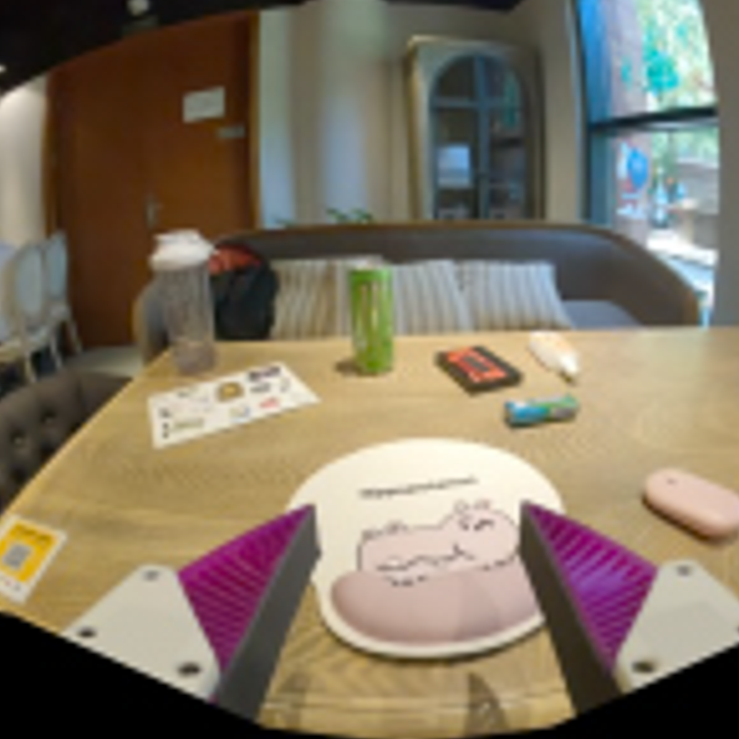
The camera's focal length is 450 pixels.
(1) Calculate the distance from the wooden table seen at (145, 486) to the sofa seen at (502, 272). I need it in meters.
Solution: About 1.334 meters
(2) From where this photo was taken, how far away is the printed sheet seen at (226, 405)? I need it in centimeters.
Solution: About 56.4 centimeters
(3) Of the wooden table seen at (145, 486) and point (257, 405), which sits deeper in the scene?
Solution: Point (257, 405)
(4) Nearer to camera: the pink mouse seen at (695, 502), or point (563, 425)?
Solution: The pink mouse seen at (695, 502)
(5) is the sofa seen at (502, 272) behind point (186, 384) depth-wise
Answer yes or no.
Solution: Yes
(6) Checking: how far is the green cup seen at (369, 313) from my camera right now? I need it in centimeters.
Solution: About 59.9 centimeters
